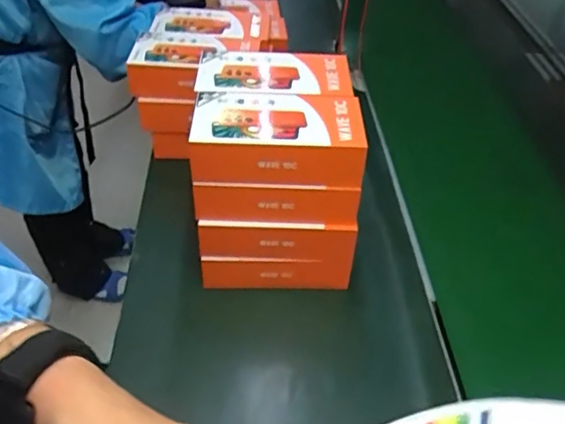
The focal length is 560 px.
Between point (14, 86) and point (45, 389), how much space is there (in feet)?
3.024

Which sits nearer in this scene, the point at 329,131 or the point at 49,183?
the point at 329,131

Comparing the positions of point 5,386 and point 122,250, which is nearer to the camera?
point 5,386

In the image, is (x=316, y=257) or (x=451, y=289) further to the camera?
(x=451, y=289)

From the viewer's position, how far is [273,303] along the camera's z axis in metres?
0.728

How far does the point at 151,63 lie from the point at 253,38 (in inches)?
6.41

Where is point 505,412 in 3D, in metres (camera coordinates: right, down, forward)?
(0.115, 0.103, 0.287)

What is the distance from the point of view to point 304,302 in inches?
28.68

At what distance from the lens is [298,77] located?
0.664 metres

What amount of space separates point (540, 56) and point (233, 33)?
2.691 feet

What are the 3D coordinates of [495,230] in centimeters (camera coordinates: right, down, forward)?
(44.1, 3.8, 115.8)

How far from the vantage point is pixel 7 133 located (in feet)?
3.463

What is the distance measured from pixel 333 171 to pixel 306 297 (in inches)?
7.98

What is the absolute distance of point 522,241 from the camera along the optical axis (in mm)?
1100

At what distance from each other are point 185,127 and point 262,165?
0.264 meters

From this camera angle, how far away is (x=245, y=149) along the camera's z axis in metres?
0.579

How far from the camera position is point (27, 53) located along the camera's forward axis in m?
1.028

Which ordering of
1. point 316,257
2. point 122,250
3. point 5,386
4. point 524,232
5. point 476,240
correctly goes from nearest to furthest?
point 5,386 < point 316,257 < point 524,232 < point 476,240 < point 122,250

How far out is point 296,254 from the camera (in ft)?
2.235

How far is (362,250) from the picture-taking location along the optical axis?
2.737ft

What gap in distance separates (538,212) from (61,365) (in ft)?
3.159

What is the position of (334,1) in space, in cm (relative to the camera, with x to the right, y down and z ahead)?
(13.2, -52.9, 141.0)

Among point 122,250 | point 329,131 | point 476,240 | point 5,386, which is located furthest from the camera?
point 122,250
